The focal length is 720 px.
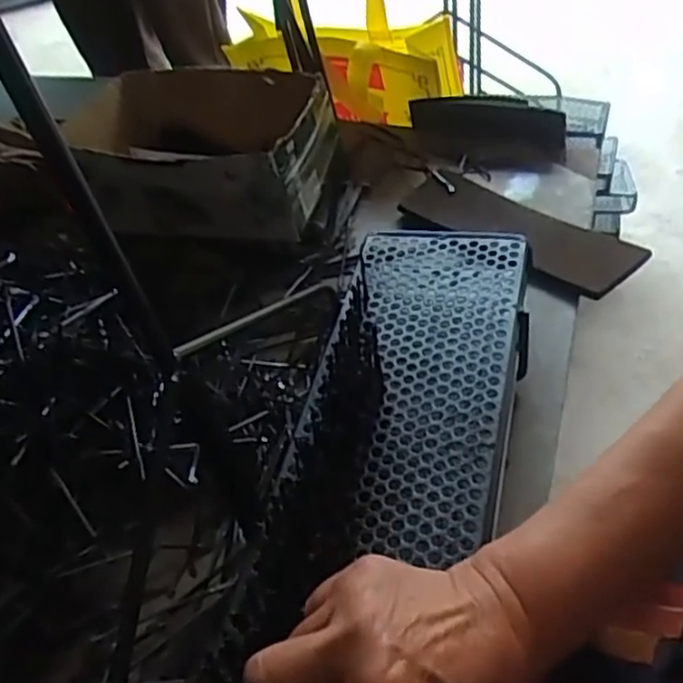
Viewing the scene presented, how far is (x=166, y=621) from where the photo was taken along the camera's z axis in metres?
0.510

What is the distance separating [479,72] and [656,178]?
490mm

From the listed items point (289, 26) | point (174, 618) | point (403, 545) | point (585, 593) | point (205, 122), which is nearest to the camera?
point (585, 593)

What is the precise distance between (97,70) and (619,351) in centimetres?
112.6

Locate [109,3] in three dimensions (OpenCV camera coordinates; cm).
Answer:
(-41.2, -60.0, 126.9)

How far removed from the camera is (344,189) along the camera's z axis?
82.9cm

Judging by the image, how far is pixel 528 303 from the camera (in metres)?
0.683

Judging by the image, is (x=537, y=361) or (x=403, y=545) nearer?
(x=403, y=545)

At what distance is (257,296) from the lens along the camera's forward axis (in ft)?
2.434

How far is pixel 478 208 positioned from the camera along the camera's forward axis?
77.1cm

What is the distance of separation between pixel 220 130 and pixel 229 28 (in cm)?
54.3

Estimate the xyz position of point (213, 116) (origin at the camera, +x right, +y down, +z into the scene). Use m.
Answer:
(-0.159, -0.280, 0.890)

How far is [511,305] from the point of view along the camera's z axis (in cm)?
56.4

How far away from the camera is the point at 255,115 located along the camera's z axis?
0.859m

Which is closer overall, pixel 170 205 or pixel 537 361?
pixel 537 361

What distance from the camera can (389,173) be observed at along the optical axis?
0.852m

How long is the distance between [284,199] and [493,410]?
1.170ft

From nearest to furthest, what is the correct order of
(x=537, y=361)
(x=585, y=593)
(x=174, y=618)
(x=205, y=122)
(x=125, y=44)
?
(x=585, y=593) → (x=174, y=618) → (x=537, y=361) → (x=205, y=122) → (x=125, y=44)

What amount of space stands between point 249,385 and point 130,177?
301 mm

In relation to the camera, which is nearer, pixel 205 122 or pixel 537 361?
pixel 537 361

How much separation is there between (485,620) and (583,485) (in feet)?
0.259

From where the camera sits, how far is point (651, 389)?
120.2 cm

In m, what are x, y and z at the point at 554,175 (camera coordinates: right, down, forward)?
(0.240, -0.187, 0.807)
